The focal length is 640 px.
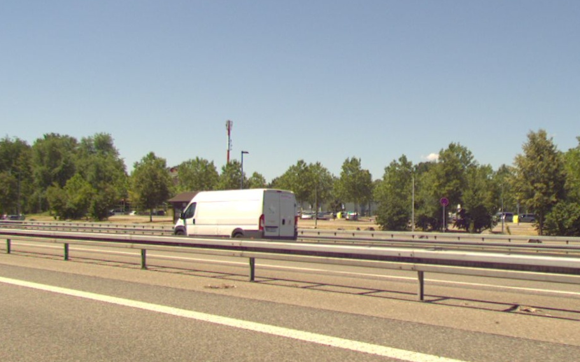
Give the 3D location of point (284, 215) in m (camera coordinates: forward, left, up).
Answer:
(23.84, 0.17, -1.25)

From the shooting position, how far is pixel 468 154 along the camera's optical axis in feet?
251

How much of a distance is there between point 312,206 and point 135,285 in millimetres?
12392

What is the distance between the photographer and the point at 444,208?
51.8 metres

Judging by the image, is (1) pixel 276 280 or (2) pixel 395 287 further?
(1) pixel 276 280

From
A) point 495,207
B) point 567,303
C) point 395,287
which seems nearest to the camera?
point 567,303

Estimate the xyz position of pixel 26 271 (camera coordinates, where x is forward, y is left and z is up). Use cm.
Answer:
(1473, 585, -199)

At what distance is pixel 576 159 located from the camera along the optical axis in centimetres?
4949

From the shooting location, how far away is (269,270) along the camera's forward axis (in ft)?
51.3

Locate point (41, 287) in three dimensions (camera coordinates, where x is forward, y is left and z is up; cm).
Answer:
(1188, 446, -188)

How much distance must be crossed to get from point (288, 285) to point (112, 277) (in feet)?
13.1

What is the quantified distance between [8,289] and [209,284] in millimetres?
3523

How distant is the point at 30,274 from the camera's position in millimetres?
14272

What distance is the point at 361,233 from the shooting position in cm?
3416

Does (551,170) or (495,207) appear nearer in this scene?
(551,170)

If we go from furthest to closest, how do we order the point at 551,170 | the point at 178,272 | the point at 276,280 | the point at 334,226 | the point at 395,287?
1. the point at 551,170
2. the point at 334,226
3. the point at 178,272
4. the point at 276,280
5. the point at 395,287

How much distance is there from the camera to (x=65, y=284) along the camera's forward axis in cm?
1219

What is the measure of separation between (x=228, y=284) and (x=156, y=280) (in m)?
1.76

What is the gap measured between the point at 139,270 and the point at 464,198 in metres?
36.6

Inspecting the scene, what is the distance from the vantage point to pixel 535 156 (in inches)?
1776

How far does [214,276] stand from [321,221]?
1056 centimetres

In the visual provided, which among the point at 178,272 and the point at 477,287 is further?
the point at 178,272

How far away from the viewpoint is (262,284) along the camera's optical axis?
12071 mm
